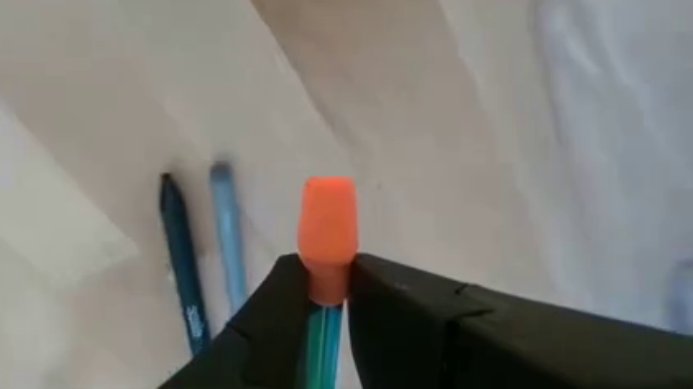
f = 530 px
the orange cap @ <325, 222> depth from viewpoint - 9.6 centimeters
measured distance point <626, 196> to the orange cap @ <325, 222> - 16.2 centimeters
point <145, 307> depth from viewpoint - 23.1 centimeters
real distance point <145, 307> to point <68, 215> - 5.7 centimeters
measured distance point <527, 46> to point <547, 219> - 7.3 centimeters
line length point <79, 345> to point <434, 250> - 17.2 centimeters
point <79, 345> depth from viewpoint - 24.2 centimeters
